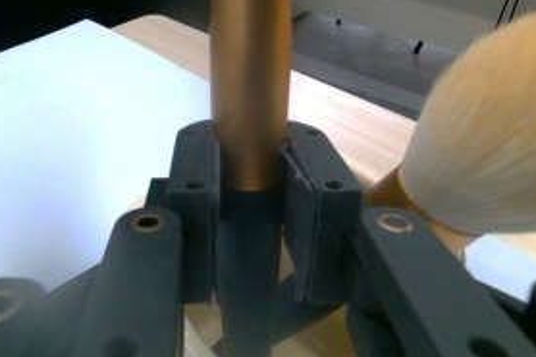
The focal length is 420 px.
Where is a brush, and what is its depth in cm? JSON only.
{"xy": [508, 168], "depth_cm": 7.5}
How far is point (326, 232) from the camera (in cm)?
7.6
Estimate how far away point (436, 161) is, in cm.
8.7
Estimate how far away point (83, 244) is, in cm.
25.7
